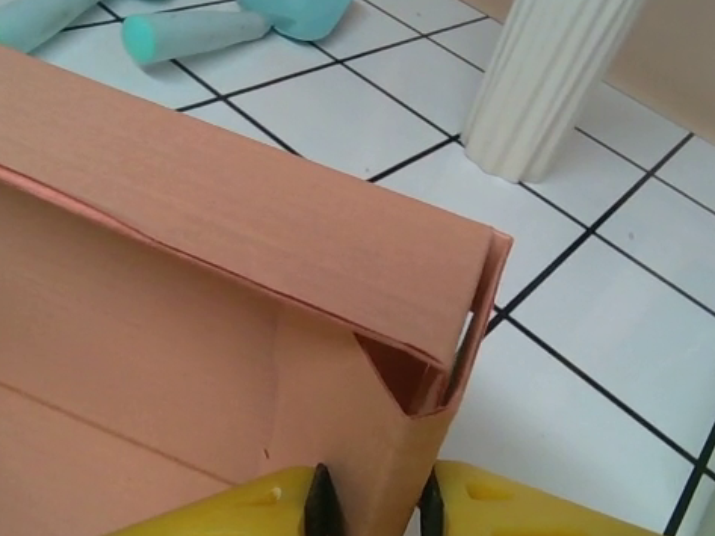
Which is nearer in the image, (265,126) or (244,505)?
(244,505)

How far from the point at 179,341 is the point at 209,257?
0.067 meters

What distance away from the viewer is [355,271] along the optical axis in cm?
7.7

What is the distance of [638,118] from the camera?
0.456 metres

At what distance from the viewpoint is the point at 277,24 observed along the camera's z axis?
0.407 metres

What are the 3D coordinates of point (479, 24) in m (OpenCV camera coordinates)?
(0.105, -0.209, 0.514)

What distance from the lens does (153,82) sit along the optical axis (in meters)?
0.336

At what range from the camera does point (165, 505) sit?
156 mm

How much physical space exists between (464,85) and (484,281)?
36.9 cm

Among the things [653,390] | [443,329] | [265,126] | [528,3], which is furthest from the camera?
[265,126]

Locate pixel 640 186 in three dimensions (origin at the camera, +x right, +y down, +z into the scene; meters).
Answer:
(0.183, -0.053, 0.383)

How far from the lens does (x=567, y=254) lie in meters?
0.316

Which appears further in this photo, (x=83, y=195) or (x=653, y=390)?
(x=653, y=390)

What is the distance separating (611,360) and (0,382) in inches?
9.39

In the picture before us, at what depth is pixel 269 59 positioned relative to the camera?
385 millimetres

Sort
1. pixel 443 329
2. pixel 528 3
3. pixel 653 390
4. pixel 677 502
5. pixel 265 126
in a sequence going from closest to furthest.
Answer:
pixel 443 329, pixel 677 502, pixel 653 390, pixel 528 3, pixel 265 126

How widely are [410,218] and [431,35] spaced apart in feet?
1.403

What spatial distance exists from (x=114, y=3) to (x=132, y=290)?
0.329 m

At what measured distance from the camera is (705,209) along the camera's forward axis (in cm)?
38.4

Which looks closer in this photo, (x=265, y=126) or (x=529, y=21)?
(x=529, y=21)

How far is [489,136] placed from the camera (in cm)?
34.1

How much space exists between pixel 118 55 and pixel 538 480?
316mm

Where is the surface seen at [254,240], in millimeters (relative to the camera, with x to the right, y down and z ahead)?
(-13, -4, 79)
